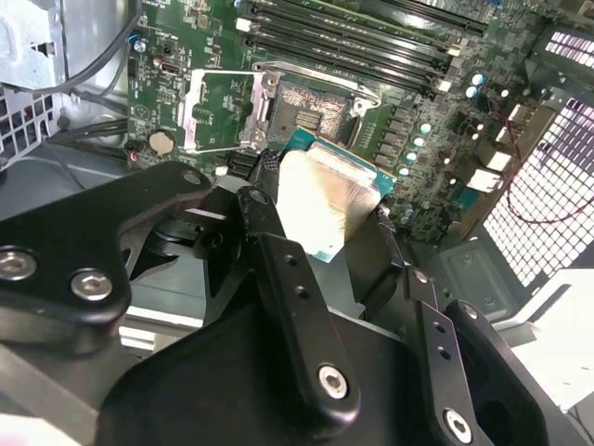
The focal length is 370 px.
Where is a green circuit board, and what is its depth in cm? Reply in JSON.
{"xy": [419, 59], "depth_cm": 26.7}
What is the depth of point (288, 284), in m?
0.078
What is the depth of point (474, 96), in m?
0.284
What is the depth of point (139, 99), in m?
0.292
